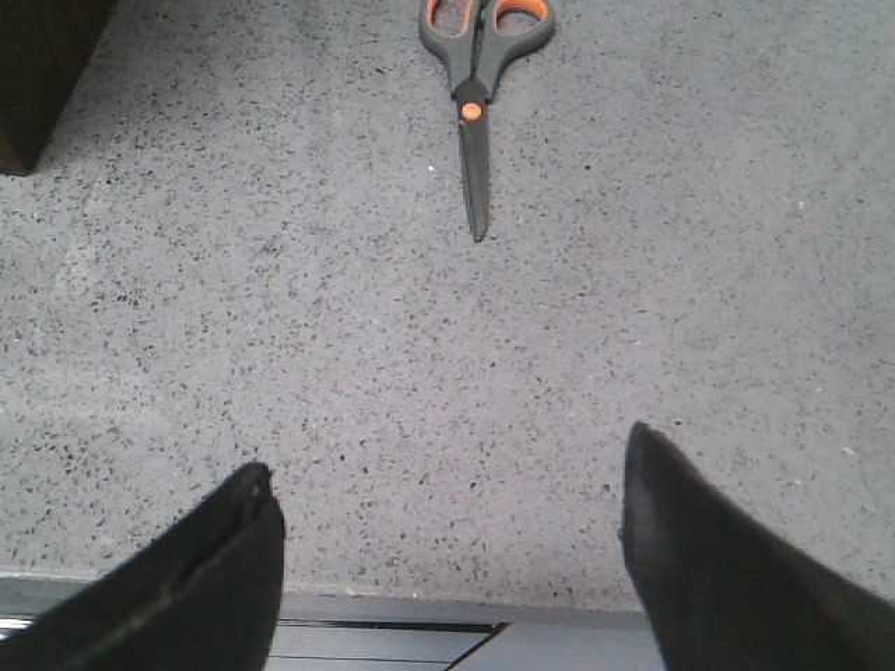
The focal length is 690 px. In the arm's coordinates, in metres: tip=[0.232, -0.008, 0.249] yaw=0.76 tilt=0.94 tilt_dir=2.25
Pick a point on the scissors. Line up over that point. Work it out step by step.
Scissors: pixel (477, 85)
Going straight down, the gripper lands at: (420, 643)
Gap right in the image ≈ 0.029 m
Gap up in the image ≈ 0.273 m
Image right, in the arm's axes = (cos(yaw), sin(yaw)) = (cos(0.76), sin(0.76)) = (0.725, 0.689)
Image up, in the arm's axes = (-sin(yaw), cos(yaw)) = (-0.689, 0.725)
Move = gap right × image right + gap up × image up = 0.029 × (0.725, 0.689) + 0.273 × (-0.689, 0.725) = (-0.167, 0.218) m
Target = tip + move = (0.232, -0.008) + (-0.167, 0.218) = (0.065, 0.210) m
Distance to move = √((-0.167)² + 0.218²) = 0.275 m
Lined up already (within 0.02 m)? 0.275 ≥ 0.02, so no
